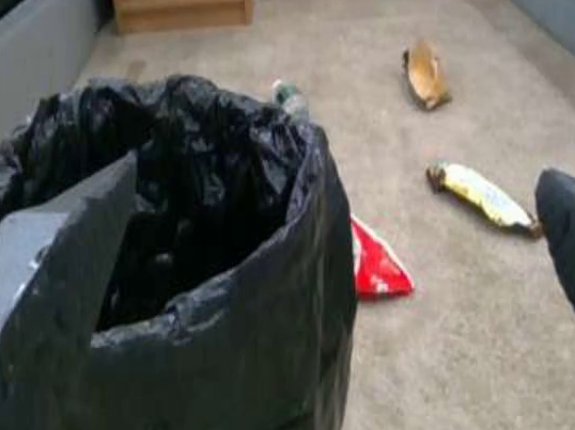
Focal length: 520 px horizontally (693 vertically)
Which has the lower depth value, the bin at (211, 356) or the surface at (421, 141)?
The bin at (211, 356) is nearer the lens.
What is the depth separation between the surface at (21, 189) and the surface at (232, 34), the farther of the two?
I'd say 1117 mm.
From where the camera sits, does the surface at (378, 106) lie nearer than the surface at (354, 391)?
No.
